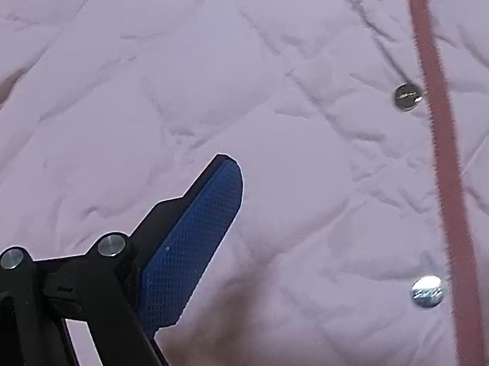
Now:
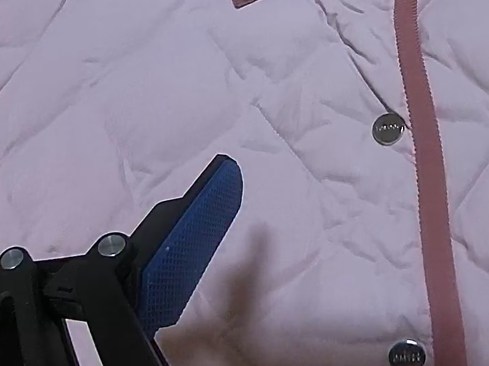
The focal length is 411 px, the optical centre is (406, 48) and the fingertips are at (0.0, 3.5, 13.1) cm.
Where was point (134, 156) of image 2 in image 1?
[175, 121]
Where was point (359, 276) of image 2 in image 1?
[385, 220]
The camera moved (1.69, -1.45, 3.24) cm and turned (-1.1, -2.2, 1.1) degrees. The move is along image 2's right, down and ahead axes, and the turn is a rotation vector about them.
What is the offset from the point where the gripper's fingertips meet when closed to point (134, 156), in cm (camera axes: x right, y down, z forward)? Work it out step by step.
In image 1: (175, 121)
Lens distortion: too large to triangulate
Depth by eye ≈ 15.5 cm
Right of the camera ≈ -12.6 cm
Down from the camera ≈ 5.0 cm
Offset = (right, down, depth) − fingertips = (-12.6, 5.0, 15.5) − (0.0, 3.5, 13.1) = (-12.6, 1.5, 2.4) cm
Between the fingers? no
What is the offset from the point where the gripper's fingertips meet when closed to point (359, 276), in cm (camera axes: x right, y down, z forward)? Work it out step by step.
In image 1: (385, 220)
Lens distortion: too large to triangulate
Depth by eye ≈ 13.9 cm
Right of the camera ≈ -1.8 cm
Down from the camera ≈ 8.7 cm
Offset = (right, down, depth) − fingertips = (-1.8, 8.7, 13.9) − (0.0, 3.5, 13.1) = (-1.8, 5.2, 0.8) cm
Between the fingers? no
